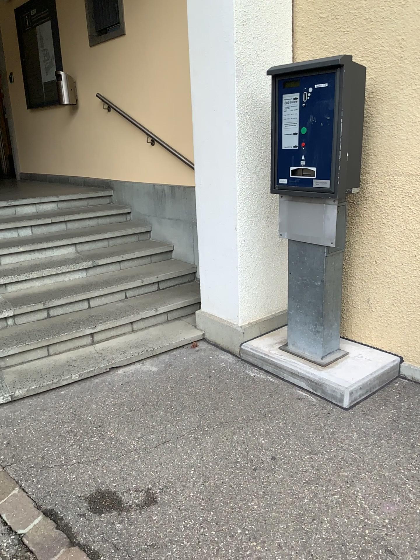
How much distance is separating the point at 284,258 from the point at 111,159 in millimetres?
2397

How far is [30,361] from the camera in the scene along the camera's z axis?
2918 mm

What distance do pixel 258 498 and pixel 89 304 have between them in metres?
2.01

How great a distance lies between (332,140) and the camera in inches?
92.4

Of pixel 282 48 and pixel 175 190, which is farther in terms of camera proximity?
pixel 175 190

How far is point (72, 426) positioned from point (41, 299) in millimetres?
1246

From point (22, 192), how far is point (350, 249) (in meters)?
3.39

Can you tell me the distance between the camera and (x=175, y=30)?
3682mm

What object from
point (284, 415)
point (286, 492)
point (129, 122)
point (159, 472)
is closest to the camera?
point (286, 492)

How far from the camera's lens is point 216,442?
7.53ft

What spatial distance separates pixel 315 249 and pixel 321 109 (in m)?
0.74

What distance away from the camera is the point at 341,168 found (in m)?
2.46

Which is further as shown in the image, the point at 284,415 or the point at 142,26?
the point at 142,26

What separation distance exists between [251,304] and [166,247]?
1.39 m

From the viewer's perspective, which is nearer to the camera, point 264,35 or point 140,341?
point 264,35

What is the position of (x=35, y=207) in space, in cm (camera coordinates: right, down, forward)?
(-165, -63, 442)

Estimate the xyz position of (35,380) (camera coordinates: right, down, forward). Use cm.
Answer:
(-104, 64, 278)

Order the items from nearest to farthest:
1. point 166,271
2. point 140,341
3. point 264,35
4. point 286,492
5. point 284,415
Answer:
1. point 286,492
2. point 284,415
3. point 264,35
4. point 140,341
5. point 166,271

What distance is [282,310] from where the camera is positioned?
10.6ft

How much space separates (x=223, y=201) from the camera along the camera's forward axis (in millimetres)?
2951

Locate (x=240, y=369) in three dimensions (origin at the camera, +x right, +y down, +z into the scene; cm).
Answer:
(20, 61, 296)

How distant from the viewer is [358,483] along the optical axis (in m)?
2.00

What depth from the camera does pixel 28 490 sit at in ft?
6.61
